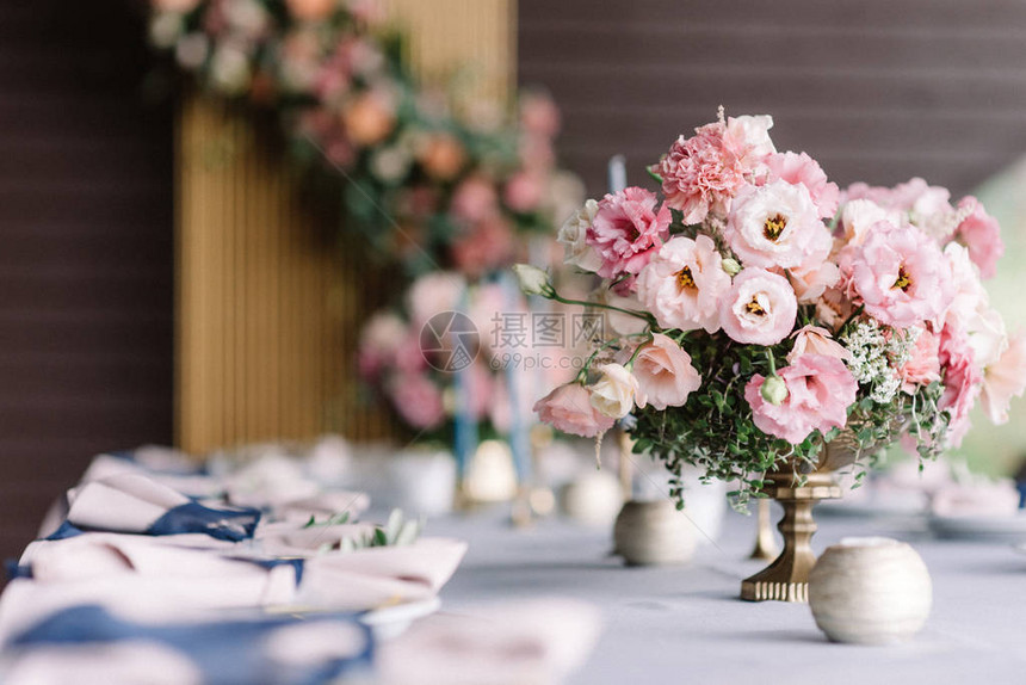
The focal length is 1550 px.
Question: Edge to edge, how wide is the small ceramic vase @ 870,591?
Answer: 8.4 centimetres

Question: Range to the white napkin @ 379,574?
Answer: 112.2 centimetres

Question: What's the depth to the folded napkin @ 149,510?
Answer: 139.3 centimetres

